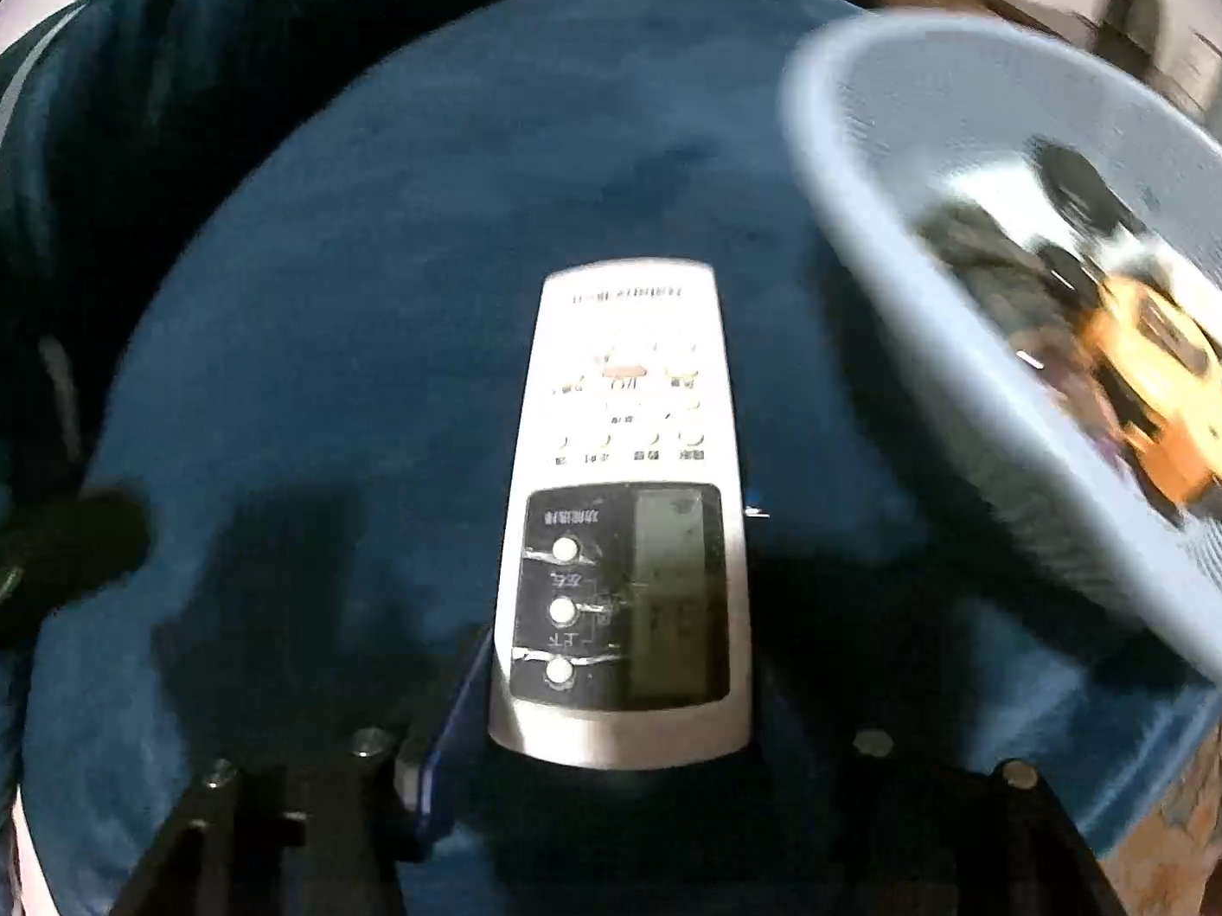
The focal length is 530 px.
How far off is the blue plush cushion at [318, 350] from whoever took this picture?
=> Approx. 20.0 cm
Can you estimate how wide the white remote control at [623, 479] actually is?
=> Approx. 5.2 cm
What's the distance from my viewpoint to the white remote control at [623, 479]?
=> Approx. 11.3 cm
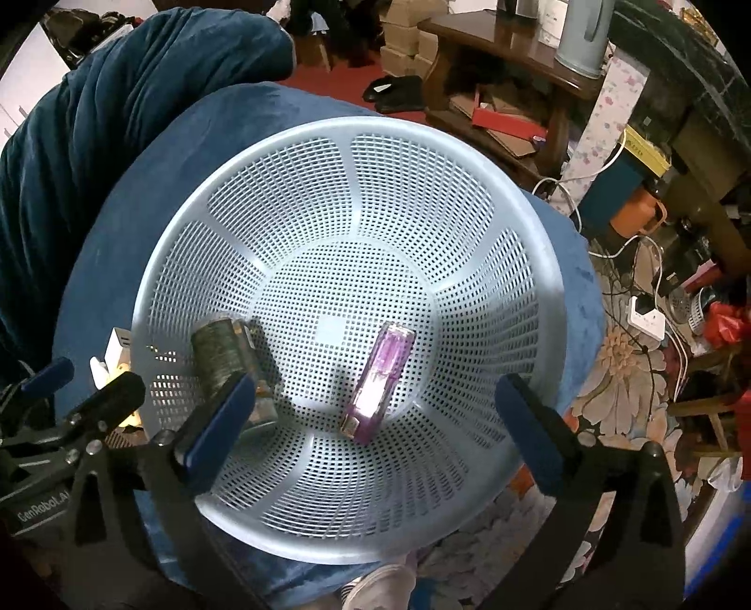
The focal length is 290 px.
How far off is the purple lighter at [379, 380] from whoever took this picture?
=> Approx. 16.9 cm
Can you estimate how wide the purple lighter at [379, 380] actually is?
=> Approx. 2.2 cm
